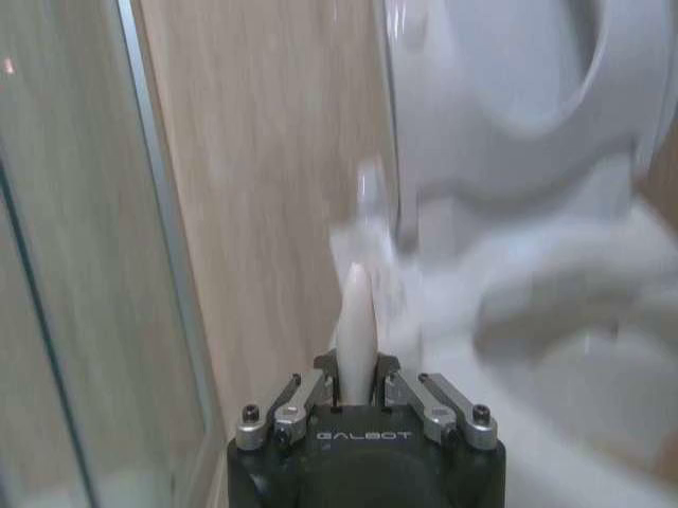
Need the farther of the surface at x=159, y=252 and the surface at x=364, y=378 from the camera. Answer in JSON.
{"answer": "surface at x=159, y=252"}
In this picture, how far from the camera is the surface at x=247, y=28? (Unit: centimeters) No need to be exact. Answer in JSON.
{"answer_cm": 73}
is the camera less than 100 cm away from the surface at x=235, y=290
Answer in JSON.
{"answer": true}
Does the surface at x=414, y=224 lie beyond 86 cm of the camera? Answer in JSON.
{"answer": false}
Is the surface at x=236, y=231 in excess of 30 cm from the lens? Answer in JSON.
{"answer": true}
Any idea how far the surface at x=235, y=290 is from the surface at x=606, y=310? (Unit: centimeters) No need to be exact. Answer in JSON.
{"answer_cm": 65}
